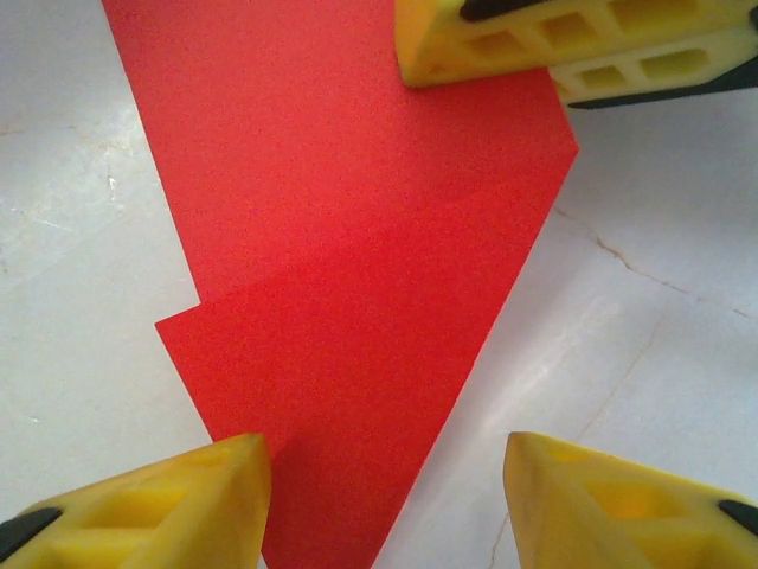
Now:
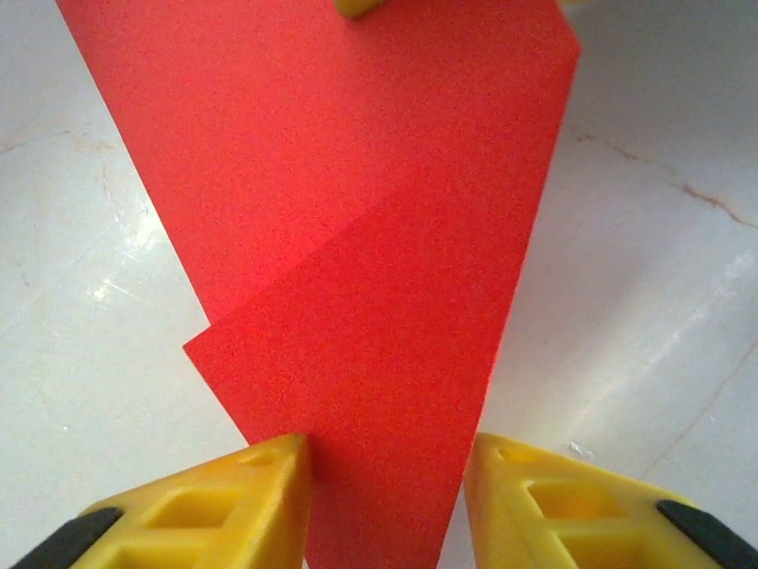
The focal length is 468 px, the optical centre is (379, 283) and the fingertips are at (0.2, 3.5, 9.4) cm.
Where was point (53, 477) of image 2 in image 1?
[14, 470]
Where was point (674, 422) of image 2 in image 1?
[581, 415]
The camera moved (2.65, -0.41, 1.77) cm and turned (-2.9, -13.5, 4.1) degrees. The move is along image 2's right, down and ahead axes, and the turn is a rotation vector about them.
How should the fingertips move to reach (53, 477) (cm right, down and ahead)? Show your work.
Same point in image 1: (14, 470)
Lens distortion: small
Corrected for the turn = (14, 470) rotated by (2.9, 13.5, -4.1) degrees = (181, 439)
Parallax in x = 181 - 53 = 128 px
Pixels from centre = 181 - 379 = -198 px
Depth = (focal length · move right - pixels from centre · move ahead) / parallax = (468 · 2.65 - (-198) · 1.77) / 128 = (1240.2 - (-350.46)) / 128 = 1590.66 / 128 = 12.4 cm
Right of the camera ≈ -8.8 cm
Down from the camera ≈ 5.2 cm
Offset = (right, down, depth) - fingertips = (-8.8, 5.2, 12.4) - (0.2, 3.5, 9.4) = (-9.0, 1.7, 3.0) cm
Is that point where the fingertips would close? no
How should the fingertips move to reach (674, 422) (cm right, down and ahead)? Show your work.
Same point in image 1: (581, 415)
Lens distortion: small
Corrected for the turn = (581, 415) rotated by (2.9, 13.5, -4.1) degrees = (736, 386)
Parallax in x = 736 - 674 = 62 px
Pixels from centre = 736 - 379 = 357 px
Depth = (focal length · move right - pixels from centre · move ahead) / parallax = (468 · 2.65 - 357 · 1.77) / 62 = (1240.2 - 631.89) / 62 = 608.31 / 62 = 9.8 cm
Right of the camera = (x - centre x) · depth / focal length = (674 - 379) · 9.8 / 468 = 6.2 cm
Down from the camera = (y - centre y) · depth / focal length = (422 - 283) · 9.8 / 468 = 2.9 cm
Offset = (right, down, depth) - fingertips = (6.2, 2.9, 9.8) - (0.2, 3.5, 9.4) = (6.0, -0.6, 0.4) cm
Is that point where the fingertips would close? no
